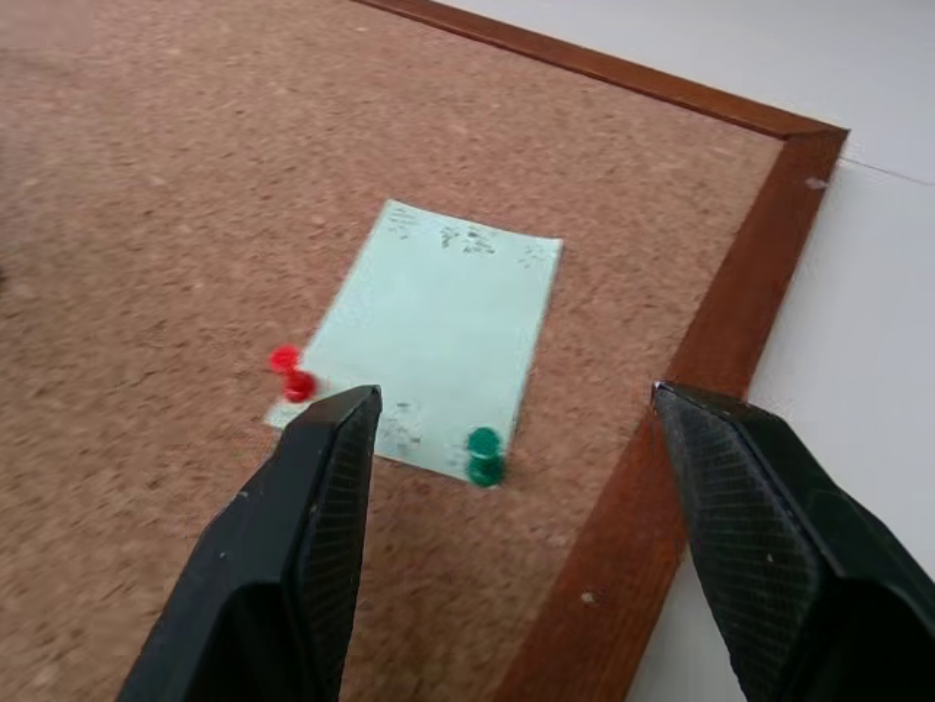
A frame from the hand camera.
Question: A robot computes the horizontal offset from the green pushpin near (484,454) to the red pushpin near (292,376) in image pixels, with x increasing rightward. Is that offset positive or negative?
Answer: negative

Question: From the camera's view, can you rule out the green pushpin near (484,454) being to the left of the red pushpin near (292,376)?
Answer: yes

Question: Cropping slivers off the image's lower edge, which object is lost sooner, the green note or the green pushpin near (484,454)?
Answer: the green pushpin

